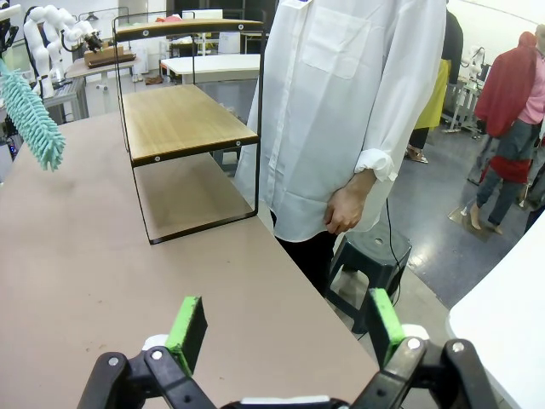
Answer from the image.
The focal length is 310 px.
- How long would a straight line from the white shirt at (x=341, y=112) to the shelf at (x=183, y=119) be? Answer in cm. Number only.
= 31.7
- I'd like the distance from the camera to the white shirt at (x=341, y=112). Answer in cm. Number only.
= 60.2
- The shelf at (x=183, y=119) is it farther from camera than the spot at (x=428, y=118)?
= no
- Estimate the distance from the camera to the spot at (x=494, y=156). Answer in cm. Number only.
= 184.2
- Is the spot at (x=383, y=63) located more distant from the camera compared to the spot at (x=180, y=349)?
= yes
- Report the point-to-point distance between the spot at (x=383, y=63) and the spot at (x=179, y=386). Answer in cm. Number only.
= 63.3
